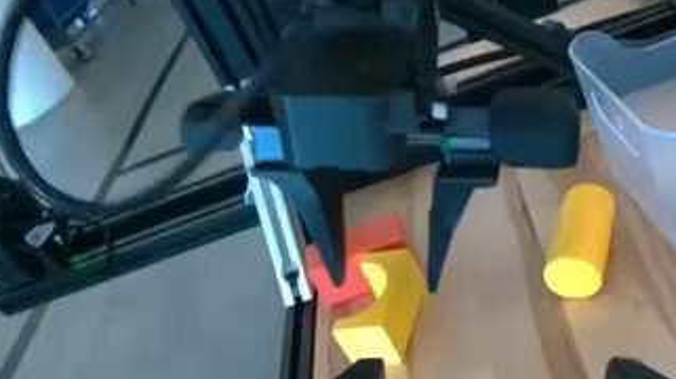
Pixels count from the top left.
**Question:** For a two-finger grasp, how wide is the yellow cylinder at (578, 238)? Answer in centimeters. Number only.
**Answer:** 2.9

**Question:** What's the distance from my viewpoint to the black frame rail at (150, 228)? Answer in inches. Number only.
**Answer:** 21.3

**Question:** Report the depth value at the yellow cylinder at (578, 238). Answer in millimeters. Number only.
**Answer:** 354

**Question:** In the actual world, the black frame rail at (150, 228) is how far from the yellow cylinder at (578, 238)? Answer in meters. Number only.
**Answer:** 0.354

